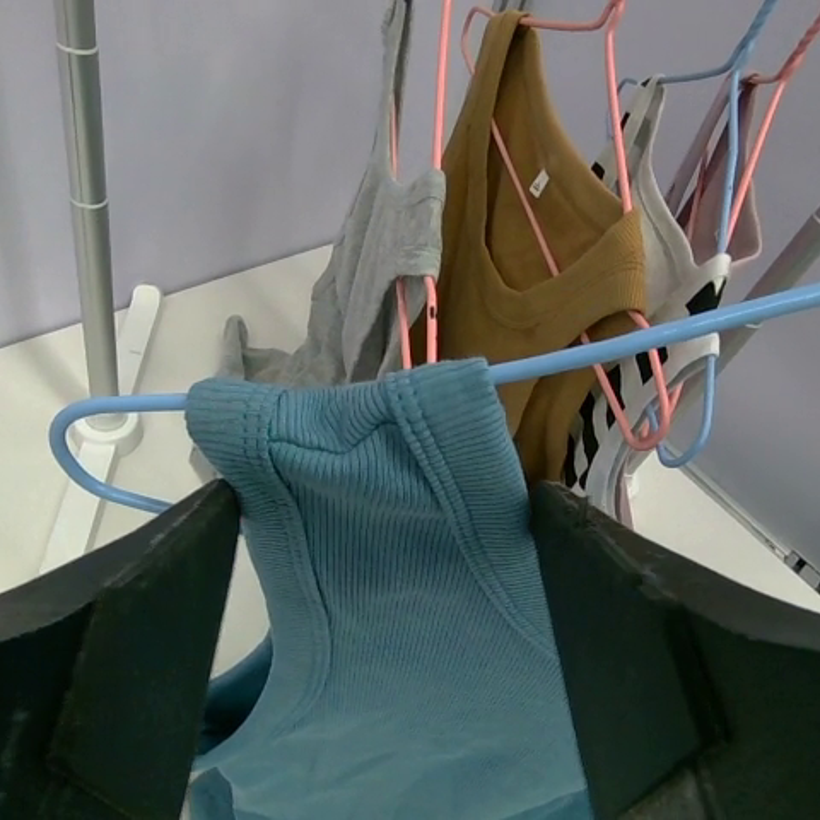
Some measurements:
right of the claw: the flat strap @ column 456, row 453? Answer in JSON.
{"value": true}
